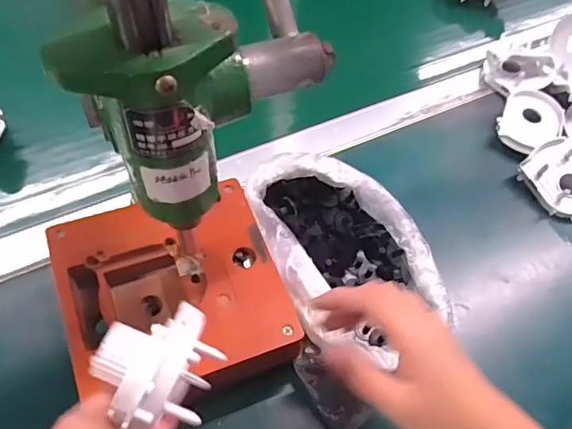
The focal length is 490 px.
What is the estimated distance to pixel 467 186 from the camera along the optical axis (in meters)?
0.52

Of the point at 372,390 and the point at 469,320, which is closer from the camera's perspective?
the point at 372,390

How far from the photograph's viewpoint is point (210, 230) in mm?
388

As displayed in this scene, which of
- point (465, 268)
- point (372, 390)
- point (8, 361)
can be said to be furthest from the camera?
point (465, 268)

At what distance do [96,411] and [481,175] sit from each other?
0.46 metres

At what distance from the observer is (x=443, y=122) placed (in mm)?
563

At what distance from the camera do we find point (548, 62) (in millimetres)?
569

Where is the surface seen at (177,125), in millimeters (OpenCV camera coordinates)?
(-46, -37, 218)

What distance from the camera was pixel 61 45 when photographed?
19.6cm

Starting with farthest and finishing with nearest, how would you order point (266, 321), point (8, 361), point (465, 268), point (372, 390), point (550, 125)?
point (550, 125) > point (465, 268) > point (8, 361) > point (266, 321) > point (372, 390)

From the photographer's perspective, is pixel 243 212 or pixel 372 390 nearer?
pixel 372 390

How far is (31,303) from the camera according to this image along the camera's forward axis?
42.4 cm

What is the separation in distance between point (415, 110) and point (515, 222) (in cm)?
17.2

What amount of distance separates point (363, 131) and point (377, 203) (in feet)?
0.40

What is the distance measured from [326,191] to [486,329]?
0.20m

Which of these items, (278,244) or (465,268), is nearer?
(278,244)

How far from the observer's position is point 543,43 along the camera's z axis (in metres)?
0.61

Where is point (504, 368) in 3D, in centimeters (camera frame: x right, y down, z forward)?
(19.6, 13.7, 41.4)

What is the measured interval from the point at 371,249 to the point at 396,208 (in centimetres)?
4.5

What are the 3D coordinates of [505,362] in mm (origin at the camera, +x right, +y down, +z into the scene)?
(198, 133, 416)

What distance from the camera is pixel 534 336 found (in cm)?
43.2

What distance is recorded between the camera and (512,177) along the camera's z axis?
522 mm

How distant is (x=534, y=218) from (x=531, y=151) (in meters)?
0.07
